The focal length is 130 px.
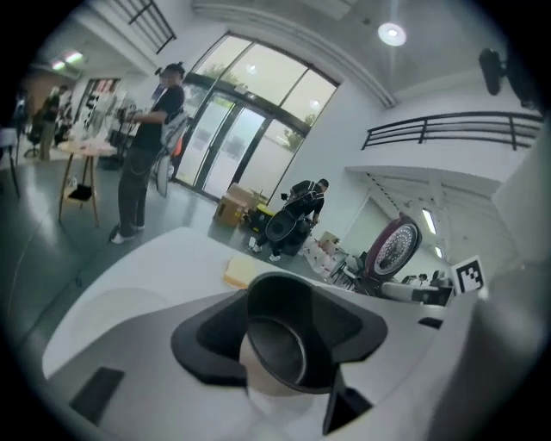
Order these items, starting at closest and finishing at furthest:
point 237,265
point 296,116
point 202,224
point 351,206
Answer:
point 237,265
point 202,224
point 296,116
point 351,206

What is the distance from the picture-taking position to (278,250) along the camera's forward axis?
2.153 meters

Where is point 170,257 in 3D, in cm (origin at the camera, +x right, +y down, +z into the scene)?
(-31.2, 9.7, 31.1)

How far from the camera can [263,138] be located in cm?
274.4

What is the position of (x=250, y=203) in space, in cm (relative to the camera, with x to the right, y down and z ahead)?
(-65.7, -48.3, 308.2)

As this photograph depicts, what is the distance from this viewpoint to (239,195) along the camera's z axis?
2664 millimetres

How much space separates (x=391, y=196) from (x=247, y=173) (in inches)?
161.93

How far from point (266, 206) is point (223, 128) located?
2.153 m

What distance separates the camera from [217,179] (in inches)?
115.41

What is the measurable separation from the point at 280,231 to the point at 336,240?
2350 millimetres

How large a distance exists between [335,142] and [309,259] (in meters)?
2.882

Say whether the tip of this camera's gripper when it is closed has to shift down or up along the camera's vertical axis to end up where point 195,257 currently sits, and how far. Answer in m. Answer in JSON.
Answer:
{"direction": "down", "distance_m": 0.055}

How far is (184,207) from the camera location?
2.143 meters

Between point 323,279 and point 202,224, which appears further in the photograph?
point 323,279

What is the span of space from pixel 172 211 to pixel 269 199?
7.077 feet

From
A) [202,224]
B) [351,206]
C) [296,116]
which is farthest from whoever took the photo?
[351,206]

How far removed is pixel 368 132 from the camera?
8.500 feet

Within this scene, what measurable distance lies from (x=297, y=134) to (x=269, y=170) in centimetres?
113.2

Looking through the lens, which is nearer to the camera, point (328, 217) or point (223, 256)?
point (223, 256)

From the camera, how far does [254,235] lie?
265.9cm

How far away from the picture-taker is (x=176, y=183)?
2.722 metres

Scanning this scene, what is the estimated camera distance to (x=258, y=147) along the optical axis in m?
2.813

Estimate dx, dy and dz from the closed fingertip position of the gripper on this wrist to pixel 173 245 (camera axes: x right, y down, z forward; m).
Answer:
(-0.345, 0.018, 0.241)

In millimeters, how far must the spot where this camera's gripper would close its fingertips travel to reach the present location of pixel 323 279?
3023

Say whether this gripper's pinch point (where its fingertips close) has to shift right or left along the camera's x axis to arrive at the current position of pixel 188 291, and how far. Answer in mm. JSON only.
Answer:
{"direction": "left", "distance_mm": 226}

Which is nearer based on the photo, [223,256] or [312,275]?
[223,256]

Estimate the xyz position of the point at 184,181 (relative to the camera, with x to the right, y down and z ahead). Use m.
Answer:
(-2.353, -1.070, 2.787)
